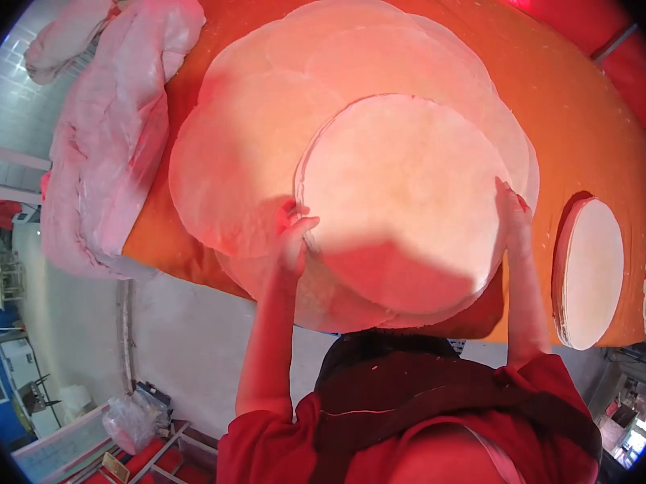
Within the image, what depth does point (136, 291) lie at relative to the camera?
124.8 cm

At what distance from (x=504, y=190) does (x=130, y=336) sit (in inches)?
77.77

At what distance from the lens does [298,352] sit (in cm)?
116.6

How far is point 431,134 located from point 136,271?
3.030 ft

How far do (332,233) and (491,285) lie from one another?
1.010ft

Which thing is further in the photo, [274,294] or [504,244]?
[504,244]

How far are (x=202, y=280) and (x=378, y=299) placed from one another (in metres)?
0.32

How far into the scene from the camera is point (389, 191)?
0.39 m

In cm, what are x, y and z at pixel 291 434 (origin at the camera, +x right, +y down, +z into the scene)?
(-3.3, 19.7, 19.7)

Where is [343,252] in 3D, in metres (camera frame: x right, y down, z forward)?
(0.032, 0.016, 0.392)

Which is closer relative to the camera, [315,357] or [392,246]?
[392,246]

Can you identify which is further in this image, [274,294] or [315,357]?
[315,357]

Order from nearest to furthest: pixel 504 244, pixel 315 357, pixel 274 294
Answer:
pixel 274 294 < pixel 504 244 < pixel 315 357

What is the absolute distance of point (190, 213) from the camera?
42.4 cm

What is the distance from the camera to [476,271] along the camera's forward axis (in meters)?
0.37

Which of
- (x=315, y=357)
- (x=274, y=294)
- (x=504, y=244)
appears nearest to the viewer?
(x=274, y=294)

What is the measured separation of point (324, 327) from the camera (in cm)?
39.7

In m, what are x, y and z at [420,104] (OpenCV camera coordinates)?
(0.183, -0.259, 0.388)

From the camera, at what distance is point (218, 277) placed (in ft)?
1.39

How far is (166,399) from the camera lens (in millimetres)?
1166

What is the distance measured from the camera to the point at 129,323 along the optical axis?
1222 millimetres

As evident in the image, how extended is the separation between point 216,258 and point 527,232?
1.762ft

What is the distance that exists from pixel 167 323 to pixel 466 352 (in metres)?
1.75
